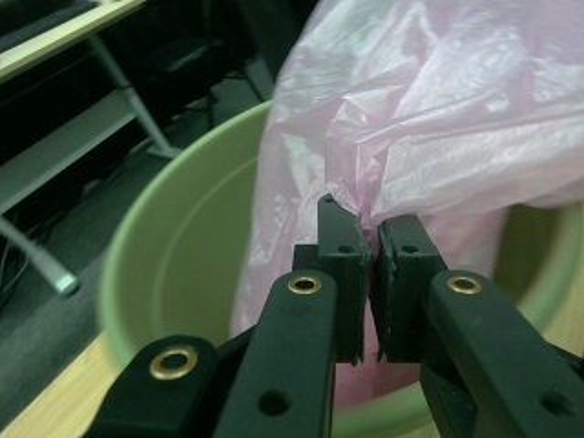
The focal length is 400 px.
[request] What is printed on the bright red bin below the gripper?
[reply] The bin is green, not red.
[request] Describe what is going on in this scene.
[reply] A black gripper is pinching a thin, translucent pink plastic bag over a round green bin. The bin rests on a light wooden surface, and a dark floor with pale furniture legs can be seen in the background.
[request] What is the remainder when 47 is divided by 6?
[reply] The remainder is 5, since 6 times 7 is 42.
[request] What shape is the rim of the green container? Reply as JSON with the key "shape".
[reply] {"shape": "round"}
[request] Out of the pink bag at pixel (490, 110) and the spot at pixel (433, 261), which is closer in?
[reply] The spot at pixel (433, 261).
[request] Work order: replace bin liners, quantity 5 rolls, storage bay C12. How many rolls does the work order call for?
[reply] The work order calls for 5 rolls.
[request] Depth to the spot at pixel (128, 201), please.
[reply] 75.0 inches.
